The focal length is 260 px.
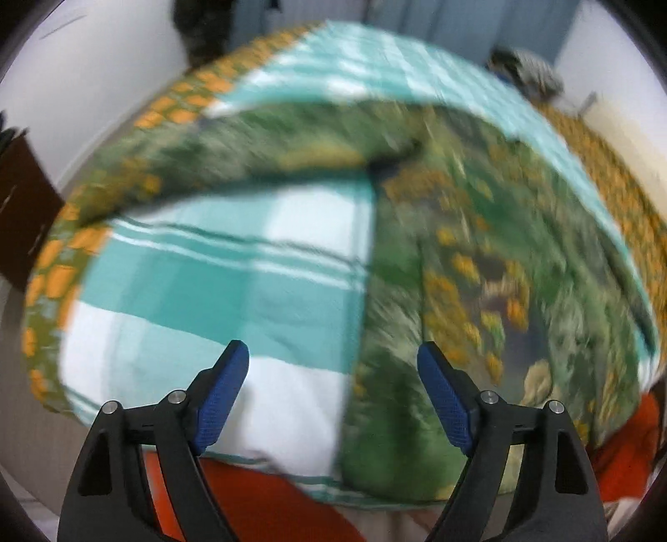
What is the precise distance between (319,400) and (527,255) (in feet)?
0.80

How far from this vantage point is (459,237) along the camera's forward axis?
0.21m

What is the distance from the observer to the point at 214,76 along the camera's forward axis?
0.34m

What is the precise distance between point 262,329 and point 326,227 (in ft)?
0.34

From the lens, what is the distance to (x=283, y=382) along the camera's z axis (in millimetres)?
149

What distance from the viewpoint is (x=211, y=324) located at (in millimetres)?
162

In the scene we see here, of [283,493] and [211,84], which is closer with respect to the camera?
[283,493]

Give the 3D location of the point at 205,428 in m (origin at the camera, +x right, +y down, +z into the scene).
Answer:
(-0.040, 0.048, 0.063)

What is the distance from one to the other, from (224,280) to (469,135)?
40.6 cm

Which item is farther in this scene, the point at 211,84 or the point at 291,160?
the point at 211,84

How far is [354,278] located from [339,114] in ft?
0.73

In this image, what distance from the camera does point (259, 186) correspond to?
9.24 inches

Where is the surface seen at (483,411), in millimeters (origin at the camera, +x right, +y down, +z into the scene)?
(49, 43, 63)

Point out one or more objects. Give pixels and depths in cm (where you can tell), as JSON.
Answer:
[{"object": "teal-and-white checked blanket", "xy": [217, 292], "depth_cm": 17.7}, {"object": "green jacket", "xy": [479, 259], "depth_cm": 19.7}, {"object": "red cloth", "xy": [267, 504]}]

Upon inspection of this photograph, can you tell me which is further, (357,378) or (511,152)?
(511,152)

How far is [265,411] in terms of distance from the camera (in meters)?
0.13

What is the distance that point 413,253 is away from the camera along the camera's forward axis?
194 millimetres

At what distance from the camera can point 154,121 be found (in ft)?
0.85
